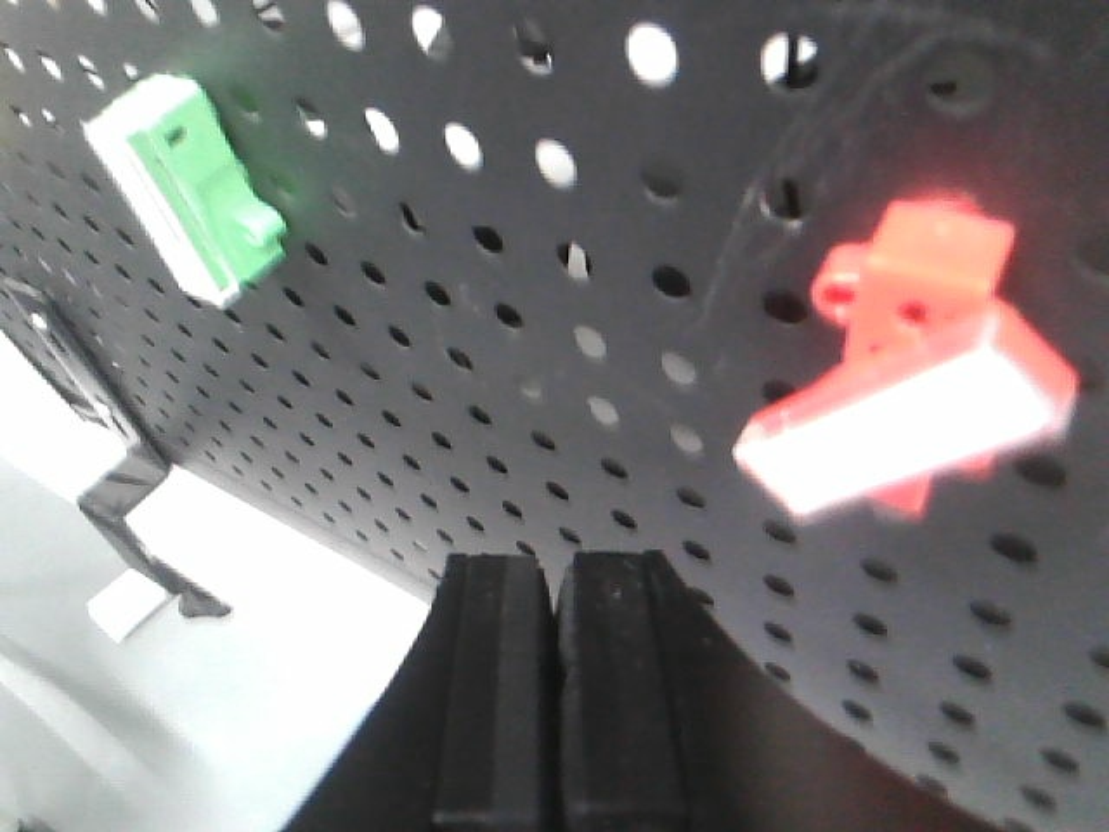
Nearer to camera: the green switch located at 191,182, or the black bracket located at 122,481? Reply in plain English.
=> The green switch located at 191,182 and the black bracket located at 122,481 differ in depth, and the closer of them is the green switch.
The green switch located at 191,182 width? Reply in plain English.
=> A grasp on the green switch located at 191,182 requires a jaw opening of about 0.9 inches.
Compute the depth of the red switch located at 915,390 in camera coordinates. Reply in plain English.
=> The distance from the camera to the red switch located at 915,390 is 3.8 inches.
